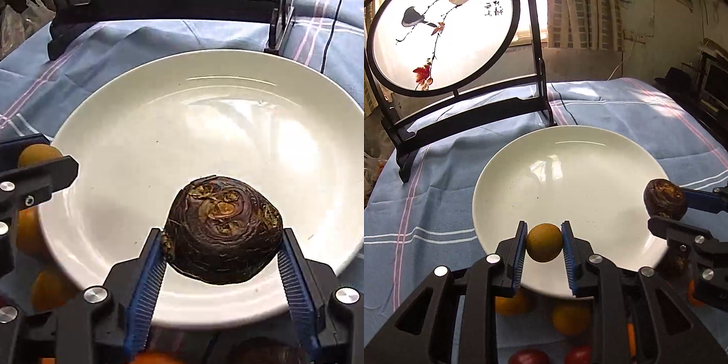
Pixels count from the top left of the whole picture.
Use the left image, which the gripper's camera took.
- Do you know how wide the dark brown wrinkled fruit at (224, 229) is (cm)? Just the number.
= 4.2
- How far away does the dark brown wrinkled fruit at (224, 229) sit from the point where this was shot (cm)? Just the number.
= 10.4
